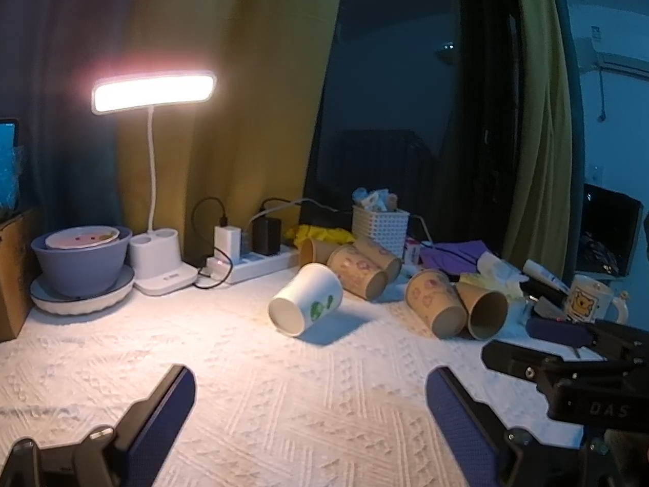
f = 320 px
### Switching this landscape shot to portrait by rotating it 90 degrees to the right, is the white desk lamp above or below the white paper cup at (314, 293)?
above

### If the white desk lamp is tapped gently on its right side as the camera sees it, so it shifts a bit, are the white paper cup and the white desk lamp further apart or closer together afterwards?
further apart

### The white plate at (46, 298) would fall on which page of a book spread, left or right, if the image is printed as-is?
left

